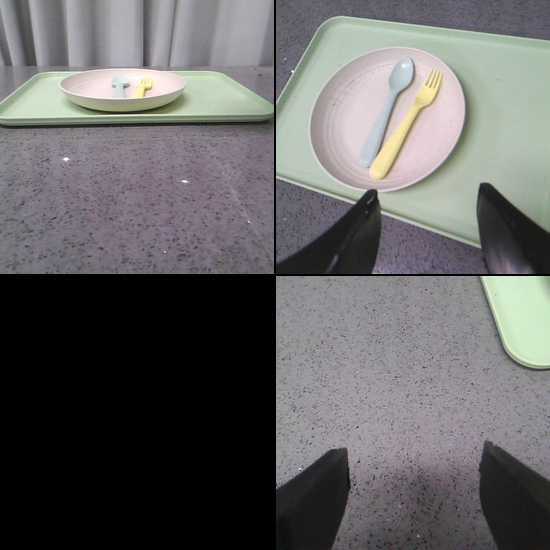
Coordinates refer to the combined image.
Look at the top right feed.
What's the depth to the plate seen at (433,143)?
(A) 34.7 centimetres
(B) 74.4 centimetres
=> (A)
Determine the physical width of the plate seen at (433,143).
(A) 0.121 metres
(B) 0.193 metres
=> (B)
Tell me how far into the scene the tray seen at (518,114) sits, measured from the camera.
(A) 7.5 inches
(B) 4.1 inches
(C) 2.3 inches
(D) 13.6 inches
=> (D)
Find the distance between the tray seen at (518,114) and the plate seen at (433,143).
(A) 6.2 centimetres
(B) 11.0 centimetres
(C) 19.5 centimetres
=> (B)
